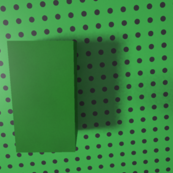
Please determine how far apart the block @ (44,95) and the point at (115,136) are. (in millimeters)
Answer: roughly 101 mm
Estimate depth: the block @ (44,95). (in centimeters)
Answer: roughly 17.2 cm
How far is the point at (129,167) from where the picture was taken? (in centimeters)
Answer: roughly 23.8 cm
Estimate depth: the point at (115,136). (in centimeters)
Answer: roughly 23.1 cm
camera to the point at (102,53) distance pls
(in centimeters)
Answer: roughly 21.4 cm
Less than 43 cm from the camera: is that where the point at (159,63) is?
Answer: yes
